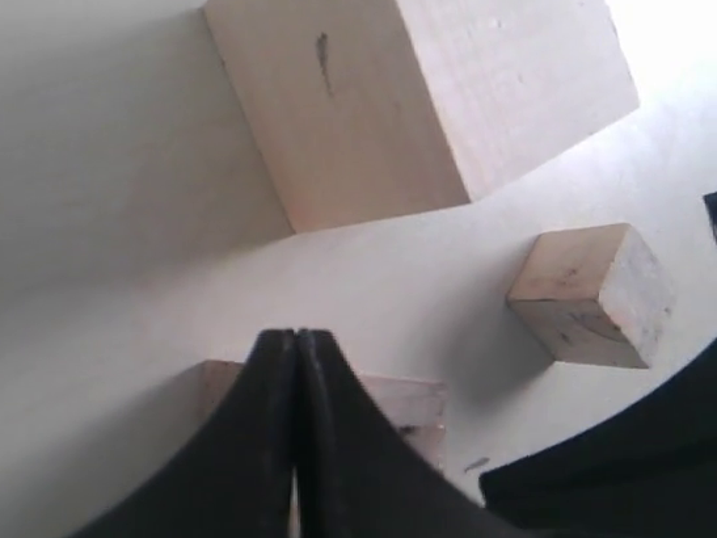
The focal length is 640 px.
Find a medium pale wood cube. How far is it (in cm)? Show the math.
Position in the image: (593, 293)
Endpoints: (585, 362), (597, 227)
Span in pixels = sqrt((597 - 585)^2 + (362 - 227)^2) = 136 px
True span: about 5.3 cm
Distance = focal length * true span / span in pixels = 640 * 5.3 / 136 = 24.9 cm
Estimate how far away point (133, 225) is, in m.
0.18
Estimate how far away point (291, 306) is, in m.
0.21
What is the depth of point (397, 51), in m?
0.15
